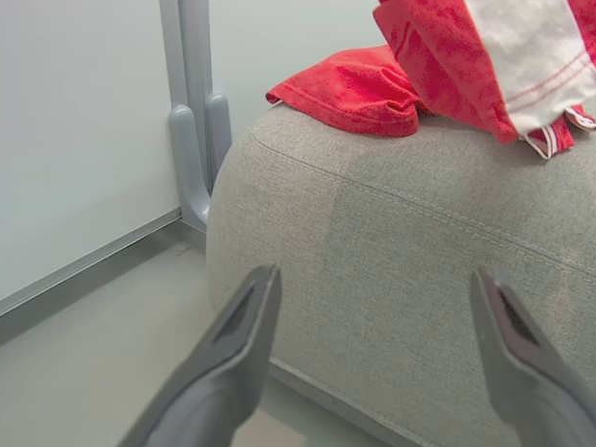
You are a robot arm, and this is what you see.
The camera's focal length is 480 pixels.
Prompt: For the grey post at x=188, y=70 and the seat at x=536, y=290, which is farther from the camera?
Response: the grey post

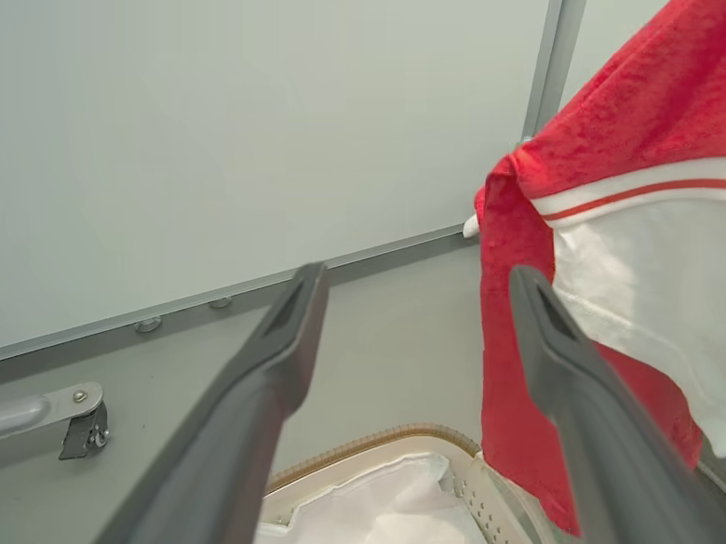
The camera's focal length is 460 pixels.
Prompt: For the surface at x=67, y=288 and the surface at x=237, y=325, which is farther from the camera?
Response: the surface at x=237, y=325

